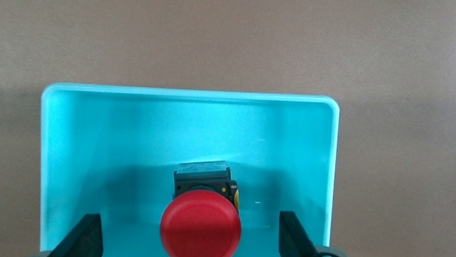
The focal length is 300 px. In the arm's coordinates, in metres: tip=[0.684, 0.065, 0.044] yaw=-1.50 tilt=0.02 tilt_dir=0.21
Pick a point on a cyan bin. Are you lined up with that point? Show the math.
Cyan bin: pixel (192, 94)
Going straight down, the gripper lands at: (192, 219)
Gap right in the image ≈ 0.002 m
Gap up in the image ≈ 0.068 m
Image right, in the arm's axes = (cos(yaw), sin(yaw)) = (cos(-1.50), sin(-1.50)) = (0.071, -0.997)
Image up, in the arm's axes = (-sin(yaw), cos(yaw)) = (0.997, 0.071)
Move = gap right × image right + gap up × image up = 0.002 × (0.071, -0.997) + 0.068 × (0.997, 0.071) = (0.068, 0.003) m
Target = tip + move = (0.684, 0.065) + (0.068, 0.003) = (0.752, 0.068) m
Length of the move = √(0.068² + 0.003²) = 0.068 m
Lined up (within 0.02 m)? 0.068 ≥ 0.02, so no
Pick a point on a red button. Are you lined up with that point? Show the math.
Red button: pixel (201, 233)
Going straight down, the gripper lands at: (192, 219)
Gap right in the image ≈ 0.005 m
Gap up in the image ≈ 0.005 m (measured parallel to the ground, though from here the point appears below the landing spot)
Image right, in the arm's axes = (cos(yaw), sin(yaw)) = (cos(-1.50), sin(-1.50)) = (0.071, -0.997)
Image up, in the arm's axes = (-sin(yaw), cos(yaw)) = (0.997, 0.071)
Move = gap right × image right + gap up × image up = 0.005 × (0.071, -0.997) + 0.005 × (0.997, 0.071) = (0.005, -0.005) m
Target = tip + move = (0.684, 0.065) + (0.005, -0.005) = (0.689, 0.060) m
Length of the move = √(0.005² + (-0.005)²) = 0.007 m
Lined up (within 0.02 m)? 0.007 < 0.02, so yes
